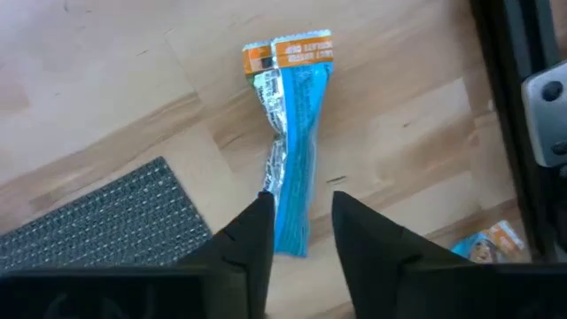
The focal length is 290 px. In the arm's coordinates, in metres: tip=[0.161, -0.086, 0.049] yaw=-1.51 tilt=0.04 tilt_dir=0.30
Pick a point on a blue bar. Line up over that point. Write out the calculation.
Blue bar: pixel (292, 151)
Where the gripper would land: (304, 175)
Offset right in the image ≈ -0.006 m
Offset up in the image ≈ 0.012 m
Image right, in the arm's axes = (cos(yaw), sin(yaw)) = (cos(-1.51), sin(-1.51)) = (0.061, -0.998)
Image up, in the arm's axes = (-sin(yaw), cos(yaw)) = (0.998, 0.061)
Move = offset right × image right + offset up × image up = -0.006 × (0.061, -0.998) + 0.012 × (0.998, 0.061) = (0.012, 0.007) m
Goal = tip + move = (0.161, -0.086) + (0.012, 0.007) = (0.173, -0.079) m
Length of the move = √(0.012² + 0.007²) = 0.014 m
Lined up before moving (within 0.02 m)? 0.014 < 0.02, so yes
